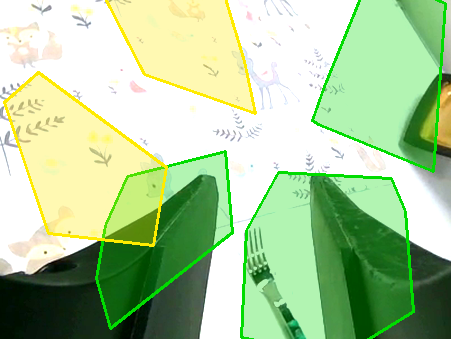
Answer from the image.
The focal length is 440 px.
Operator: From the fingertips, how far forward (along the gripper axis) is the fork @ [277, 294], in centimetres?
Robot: 7.2
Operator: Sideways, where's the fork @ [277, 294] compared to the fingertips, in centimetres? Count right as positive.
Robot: 0.6
